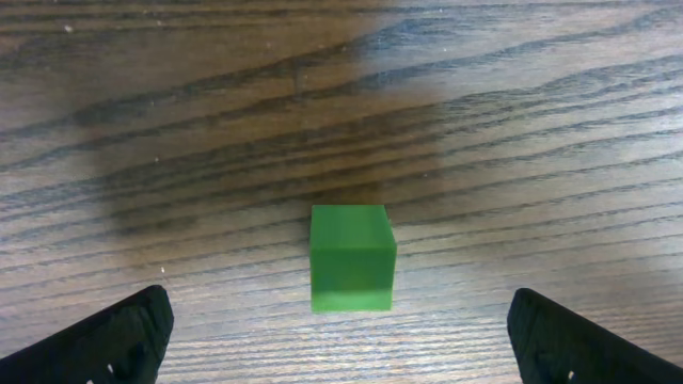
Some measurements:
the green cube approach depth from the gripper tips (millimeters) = 10
